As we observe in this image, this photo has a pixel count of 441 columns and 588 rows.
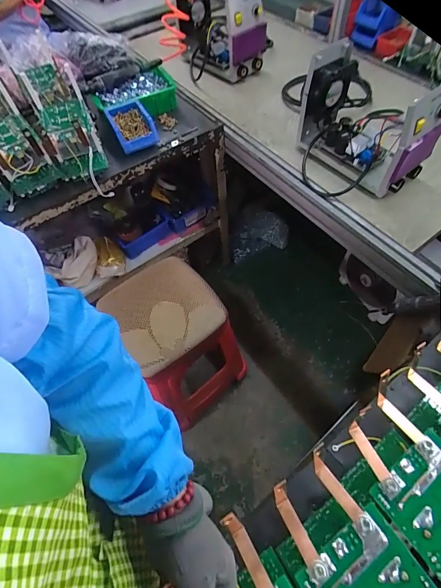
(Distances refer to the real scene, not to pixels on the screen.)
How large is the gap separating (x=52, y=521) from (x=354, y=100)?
1.130 m

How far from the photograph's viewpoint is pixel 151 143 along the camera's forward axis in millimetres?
923

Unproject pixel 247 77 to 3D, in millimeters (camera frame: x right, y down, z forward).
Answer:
(97, -771, 1121)

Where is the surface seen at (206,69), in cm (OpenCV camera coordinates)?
(-5.0, -82.9, 116.4)

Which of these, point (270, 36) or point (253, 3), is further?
point (270, 36)

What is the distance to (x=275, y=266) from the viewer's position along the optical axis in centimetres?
161.7

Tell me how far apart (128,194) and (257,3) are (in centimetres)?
74.6

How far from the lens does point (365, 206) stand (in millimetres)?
782

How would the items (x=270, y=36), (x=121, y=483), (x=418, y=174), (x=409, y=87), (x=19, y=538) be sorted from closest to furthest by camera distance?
(x=19, y=538), (x=121, y=483), (x=418, y=174), (x=409, y=87), (x=270, y=36)

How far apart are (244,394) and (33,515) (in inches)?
45.21

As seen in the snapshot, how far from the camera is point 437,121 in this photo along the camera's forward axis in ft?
2.177

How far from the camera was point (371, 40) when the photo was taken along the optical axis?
3.528 feet

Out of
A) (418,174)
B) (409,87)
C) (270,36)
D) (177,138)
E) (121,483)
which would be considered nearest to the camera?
(121,483)

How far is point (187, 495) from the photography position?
1.121 ft

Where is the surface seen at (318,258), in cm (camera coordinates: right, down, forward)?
(45.9, -16.9, 151.5)

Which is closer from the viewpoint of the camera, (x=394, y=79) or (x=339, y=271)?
(x=394, y=79)

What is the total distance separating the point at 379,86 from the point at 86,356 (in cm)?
124.2

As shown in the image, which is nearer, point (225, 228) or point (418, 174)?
point (418, 174)

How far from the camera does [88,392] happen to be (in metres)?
0.307

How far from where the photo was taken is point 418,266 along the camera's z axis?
68.4cm

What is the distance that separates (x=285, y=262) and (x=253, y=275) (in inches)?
6.52

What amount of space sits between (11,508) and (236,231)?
1483 millimetres

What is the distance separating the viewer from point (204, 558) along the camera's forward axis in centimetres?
32.6
